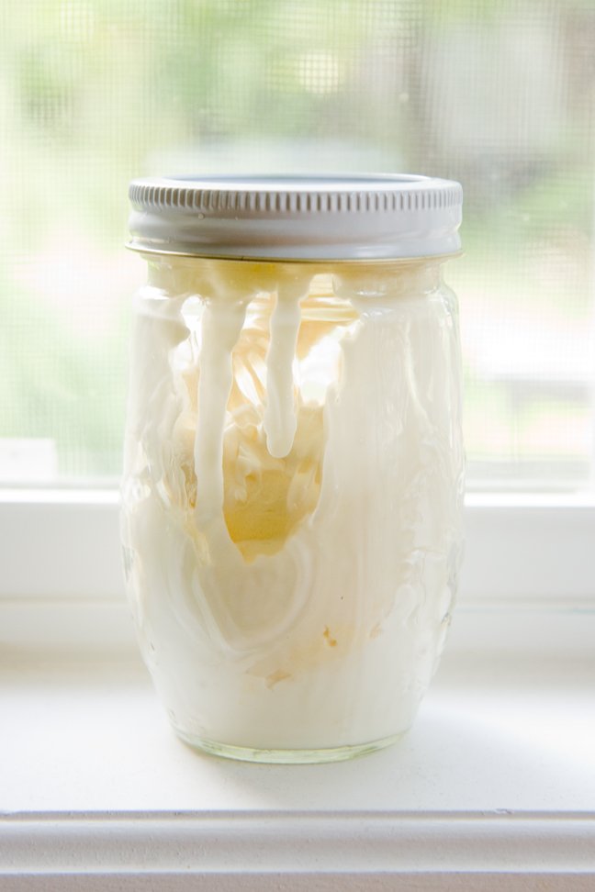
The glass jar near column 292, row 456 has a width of 7.4 centimetres.
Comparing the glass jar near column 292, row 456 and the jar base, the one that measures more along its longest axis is the glass jar.
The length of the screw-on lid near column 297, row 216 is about 6.9 centimetres.
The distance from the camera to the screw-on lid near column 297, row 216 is 37.5 centimetres.
